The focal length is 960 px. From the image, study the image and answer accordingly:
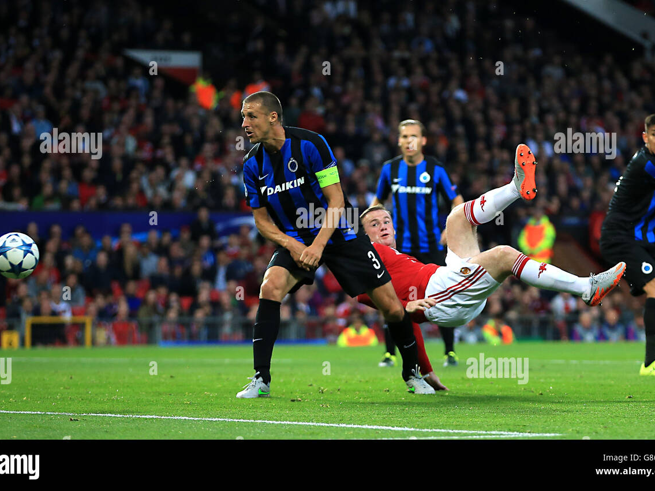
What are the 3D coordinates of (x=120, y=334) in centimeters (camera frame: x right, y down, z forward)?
(-368, 159, 1703)

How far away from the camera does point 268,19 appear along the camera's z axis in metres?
25.1

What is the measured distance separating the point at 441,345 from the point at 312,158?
10.4 metres

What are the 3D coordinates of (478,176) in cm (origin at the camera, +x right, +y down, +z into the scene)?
(329, -151, 2083)

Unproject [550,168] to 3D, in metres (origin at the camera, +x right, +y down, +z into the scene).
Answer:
(5.06, -1.74, 21.69)

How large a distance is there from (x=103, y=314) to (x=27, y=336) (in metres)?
1.37

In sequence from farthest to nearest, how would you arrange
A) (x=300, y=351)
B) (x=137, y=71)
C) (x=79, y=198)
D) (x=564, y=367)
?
(x=137, y=71) → (x=79, y=198) → (x=300, y=351) → (x=564, y=367)

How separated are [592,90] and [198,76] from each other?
409 inches

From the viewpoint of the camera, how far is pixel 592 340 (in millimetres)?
19220

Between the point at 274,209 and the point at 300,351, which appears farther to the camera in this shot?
the point at 300,351

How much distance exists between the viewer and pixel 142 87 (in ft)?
70.8

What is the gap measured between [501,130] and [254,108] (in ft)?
54.8

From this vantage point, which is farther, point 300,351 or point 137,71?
point 137,71

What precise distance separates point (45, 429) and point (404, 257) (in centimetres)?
367

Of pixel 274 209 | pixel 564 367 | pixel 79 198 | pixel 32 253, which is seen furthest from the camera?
pixel 79 198

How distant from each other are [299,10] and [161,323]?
11.3m

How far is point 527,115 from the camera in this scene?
24064 mm

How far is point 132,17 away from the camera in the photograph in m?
23.5

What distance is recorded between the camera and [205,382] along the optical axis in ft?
29.4

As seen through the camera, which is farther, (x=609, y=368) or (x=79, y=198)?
(x=79, y=198)

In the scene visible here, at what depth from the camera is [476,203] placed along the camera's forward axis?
24.0 ft

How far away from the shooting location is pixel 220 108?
21343 mm

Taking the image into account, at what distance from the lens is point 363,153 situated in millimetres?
21438
